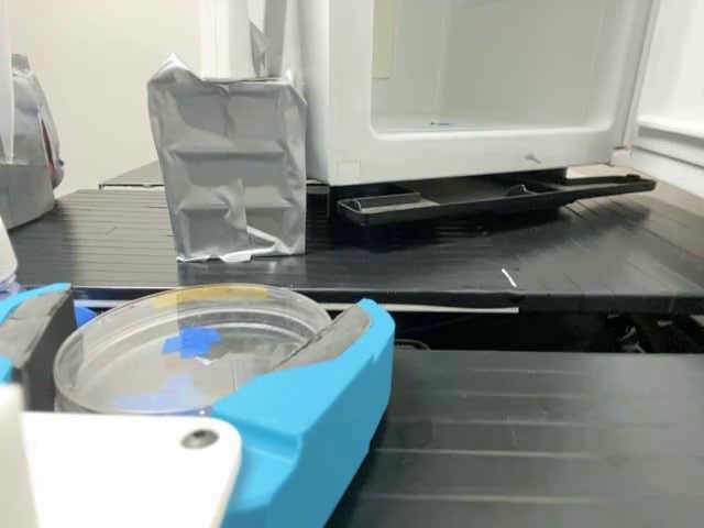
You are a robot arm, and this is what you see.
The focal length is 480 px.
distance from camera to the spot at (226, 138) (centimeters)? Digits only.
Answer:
30
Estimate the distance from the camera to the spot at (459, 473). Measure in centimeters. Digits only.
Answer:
14
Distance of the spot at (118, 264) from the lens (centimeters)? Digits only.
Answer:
32
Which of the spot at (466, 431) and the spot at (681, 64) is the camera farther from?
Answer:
spot at (681, 64)
